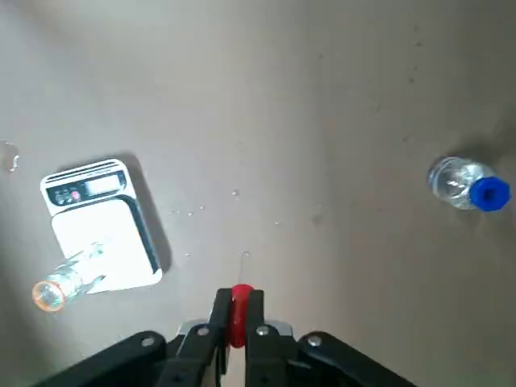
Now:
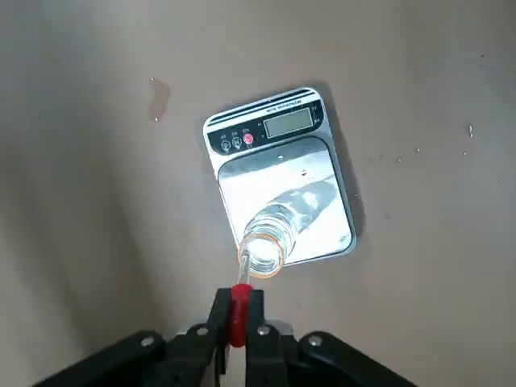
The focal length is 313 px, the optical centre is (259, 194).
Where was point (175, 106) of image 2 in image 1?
[23, 164]
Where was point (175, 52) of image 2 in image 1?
[18, 121]
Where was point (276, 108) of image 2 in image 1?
[93, 173]
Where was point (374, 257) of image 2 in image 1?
[182, 283]
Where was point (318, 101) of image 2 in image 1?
[122, 171]
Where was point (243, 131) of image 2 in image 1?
[71, 189]
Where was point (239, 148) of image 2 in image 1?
[68, 202]
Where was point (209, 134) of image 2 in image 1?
[47, 189]
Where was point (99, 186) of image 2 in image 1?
out of view
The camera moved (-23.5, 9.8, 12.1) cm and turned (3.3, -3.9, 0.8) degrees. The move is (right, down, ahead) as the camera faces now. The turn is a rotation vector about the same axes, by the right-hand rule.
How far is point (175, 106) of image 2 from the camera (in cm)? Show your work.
Same point in image 1: (23, 164)
Lens distortion: small
With the camera's turn undone = (23, 164) rotated by (-3.3, 3.9, -0.8) degrees = (55, 186)
Shift in x = 55 - 175 = -120 px
Pixels from centre = 55 - 259 = -204 px
Depth = (focal length * move right - pixels from centre * move ahead) / shift = (313 * (-23.5) - (-204) * 12.1) / (-120) = (-7355.5 - (-2468.4)) / (-120) = -4887.1 / (-120) = 40.7 cm
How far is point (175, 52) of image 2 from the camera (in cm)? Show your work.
Same point in image 1: (18, 121)
Lens distortion: small
With the camera's turn undone = (18, 121) rotated by (-3.3, 3.9, -0.8) degrees = (52, 146)
Shift in x = 52 - 175 = -123 px
Pixels from centre = 52 - 259 = -207 px
Depth = (focal length * move right - pixels from centre * move ahead) / shift = (313 * (-23.5) - (-207) * 12.1) / (-123) = (-7355.5 - (-2504.7)) / (-123) = -4850.8 / (-123) = 39.4 cm
